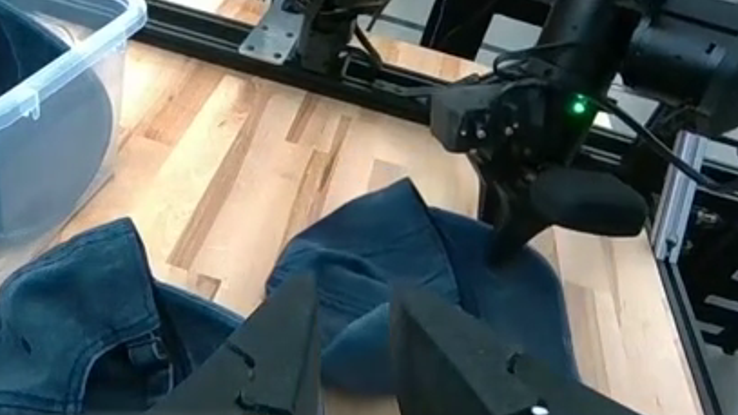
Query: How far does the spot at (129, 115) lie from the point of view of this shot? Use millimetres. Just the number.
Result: 525
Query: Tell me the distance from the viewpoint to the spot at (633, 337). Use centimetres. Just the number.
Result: 48.7
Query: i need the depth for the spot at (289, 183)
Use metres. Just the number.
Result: 0.514
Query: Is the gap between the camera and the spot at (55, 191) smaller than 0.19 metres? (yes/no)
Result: No
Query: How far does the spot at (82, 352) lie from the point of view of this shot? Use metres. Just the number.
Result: 0.296
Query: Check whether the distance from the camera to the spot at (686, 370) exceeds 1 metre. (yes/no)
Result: No
